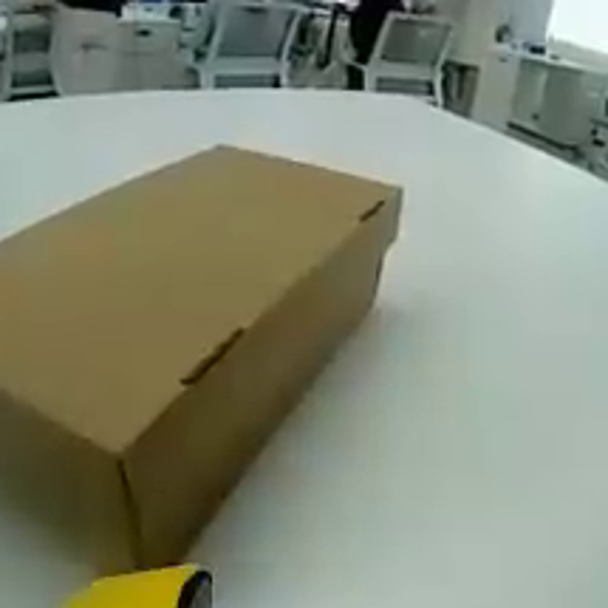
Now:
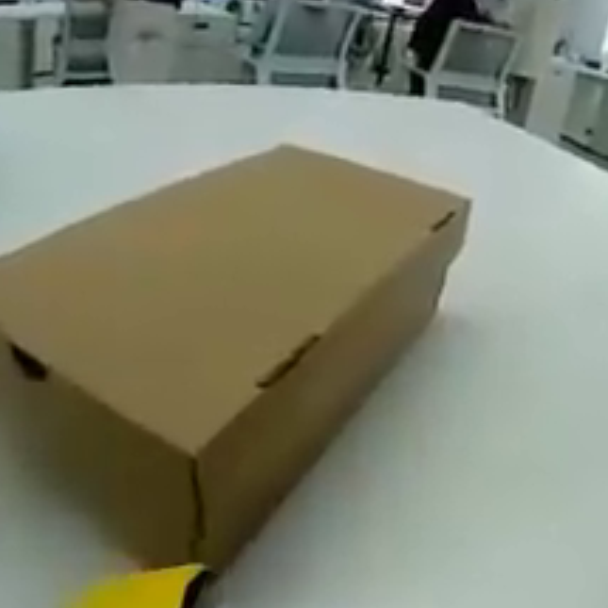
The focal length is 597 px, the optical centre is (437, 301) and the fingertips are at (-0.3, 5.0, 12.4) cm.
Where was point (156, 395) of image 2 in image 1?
[85, 398]
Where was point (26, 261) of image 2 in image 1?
out of view
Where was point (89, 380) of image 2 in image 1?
[19, 388]
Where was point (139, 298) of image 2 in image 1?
[69, 305]
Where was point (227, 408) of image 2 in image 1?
[152, 407]
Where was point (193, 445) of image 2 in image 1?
[119, 445]
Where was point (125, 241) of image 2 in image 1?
[58, 251]
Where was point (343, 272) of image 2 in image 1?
[271, 266]
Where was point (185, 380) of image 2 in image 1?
[112, 382]
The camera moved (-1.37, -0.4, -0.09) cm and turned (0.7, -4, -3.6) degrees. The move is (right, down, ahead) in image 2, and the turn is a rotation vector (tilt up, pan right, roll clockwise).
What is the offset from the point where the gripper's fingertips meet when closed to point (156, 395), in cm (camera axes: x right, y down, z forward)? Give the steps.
Match in image 1: (85, 398)
Lens distortion: too large to triangulate
Depth by eye ≈ 17.9 cm
Right of the camera ≈ -9.2 cm
Down from the camera ≈ 3.1 cm
Offset = (right, down, depth) - fingertips = (-9.2, 3.1, 17.9) - (-0.3, 5.0, 12.4) = (-8.9, -1.9, 5.5) cm
Between the fingers? no
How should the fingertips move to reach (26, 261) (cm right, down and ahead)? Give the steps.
Match in image 1: out of view, so can't triangulate
Depth by eye ≈ 22.5 cm
Right of the camera ≈ -18.7 cm
Down from the camera ≈ -1.8 cm
Offset = (right, down, depth) - fingertips = (-18.7, -1.8, 22.5) - (-0.3, 5.0, 12.4) = (-18.4, -6.8, 10.1) cm
Between the fingers? no
